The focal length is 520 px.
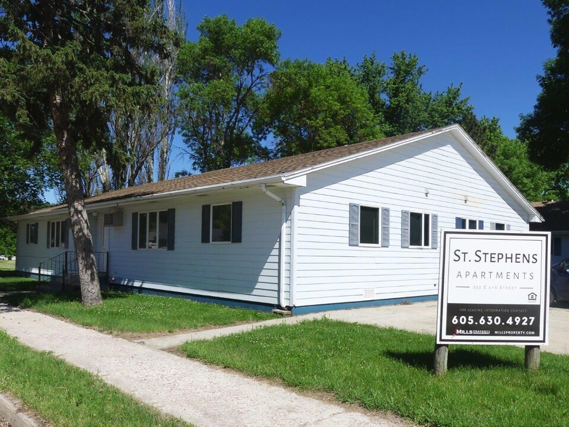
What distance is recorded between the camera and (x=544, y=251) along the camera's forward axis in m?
6.47

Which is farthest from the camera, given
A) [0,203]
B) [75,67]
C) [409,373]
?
[0,203]

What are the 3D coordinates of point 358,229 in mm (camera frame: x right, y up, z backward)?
(1909, -405, -13469)

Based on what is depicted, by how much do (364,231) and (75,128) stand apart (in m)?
8.00

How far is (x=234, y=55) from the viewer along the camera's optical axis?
116 feet

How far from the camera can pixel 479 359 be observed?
719 centimetres

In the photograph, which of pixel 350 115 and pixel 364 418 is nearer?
pixel 364 418

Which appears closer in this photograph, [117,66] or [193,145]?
[117,66]

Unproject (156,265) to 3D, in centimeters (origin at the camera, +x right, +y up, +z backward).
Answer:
(-390, -161, -1600)

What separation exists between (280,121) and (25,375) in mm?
31157

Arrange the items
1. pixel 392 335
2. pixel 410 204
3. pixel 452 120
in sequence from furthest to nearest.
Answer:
1. pixel 452 120
2. pixel 410 204
3. pixel 392 335

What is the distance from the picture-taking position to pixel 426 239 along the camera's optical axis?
15.8m

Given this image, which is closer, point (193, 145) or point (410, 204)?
point (410, 204)

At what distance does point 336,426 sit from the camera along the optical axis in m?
4.86

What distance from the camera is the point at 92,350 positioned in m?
8.20

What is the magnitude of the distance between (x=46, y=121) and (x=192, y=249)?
5089 mm

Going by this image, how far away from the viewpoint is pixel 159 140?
33.8 metres

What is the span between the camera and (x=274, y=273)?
473 inches

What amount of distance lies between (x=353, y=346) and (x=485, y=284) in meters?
2.35

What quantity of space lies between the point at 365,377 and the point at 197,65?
109 ft

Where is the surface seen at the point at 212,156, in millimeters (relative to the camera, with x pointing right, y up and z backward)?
(-5125, 4045, -37344)

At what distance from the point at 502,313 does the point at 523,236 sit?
0.99 metres

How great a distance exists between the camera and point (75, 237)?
13094mm
